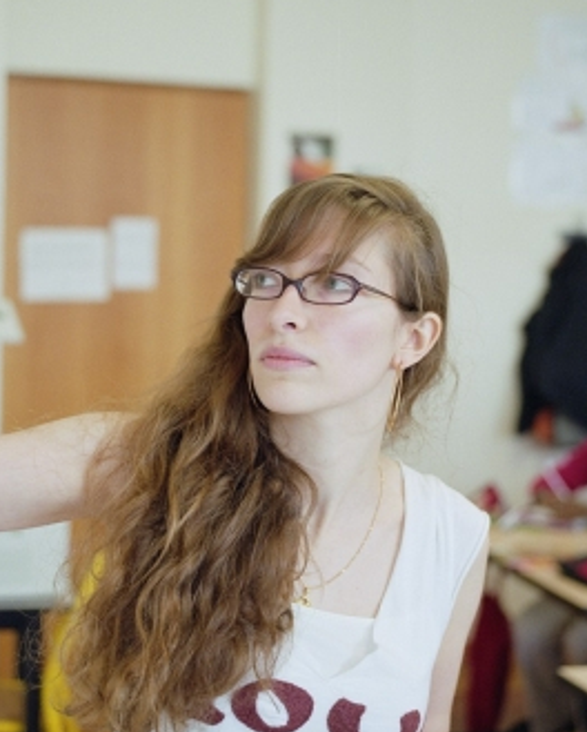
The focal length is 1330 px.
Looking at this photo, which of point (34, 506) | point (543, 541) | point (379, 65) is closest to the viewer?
point (34, 506)

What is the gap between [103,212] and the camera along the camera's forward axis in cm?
449

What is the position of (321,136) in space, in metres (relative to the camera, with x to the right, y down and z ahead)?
(0.10, -0.80, 4.59)

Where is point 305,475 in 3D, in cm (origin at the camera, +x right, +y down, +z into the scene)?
(1, 12, 151)

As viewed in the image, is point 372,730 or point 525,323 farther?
point 525,323

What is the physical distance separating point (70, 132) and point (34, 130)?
0.12 m

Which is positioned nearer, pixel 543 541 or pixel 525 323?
pixel 543 541

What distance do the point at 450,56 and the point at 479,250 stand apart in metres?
0.72

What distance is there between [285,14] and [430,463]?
164cm

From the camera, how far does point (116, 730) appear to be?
142 cm

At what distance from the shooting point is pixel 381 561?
60.1 inches

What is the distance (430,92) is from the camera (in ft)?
15.7

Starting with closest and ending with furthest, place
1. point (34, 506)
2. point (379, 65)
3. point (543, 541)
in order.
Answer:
point (34, 506)
point (543, 541)
point (379, 65)

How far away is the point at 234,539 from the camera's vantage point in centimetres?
143

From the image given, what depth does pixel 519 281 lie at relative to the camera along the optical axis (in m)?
4.95

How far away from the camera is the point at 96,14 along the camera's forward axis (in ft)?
14.2

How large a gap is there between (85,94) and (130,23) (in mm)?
282

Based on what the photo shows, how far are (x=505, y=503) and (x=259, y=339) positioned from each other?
3.57m

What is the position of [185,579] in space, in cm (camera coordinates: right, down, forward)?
(-11, 23, 142)

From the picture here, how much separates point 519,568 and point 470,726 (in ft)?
2.77

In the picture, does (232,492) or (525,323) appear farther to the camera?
(525,323)

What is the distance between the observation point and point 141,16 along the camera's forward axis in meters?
4.39

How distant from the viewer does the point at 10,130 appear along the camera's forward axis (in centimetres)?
433
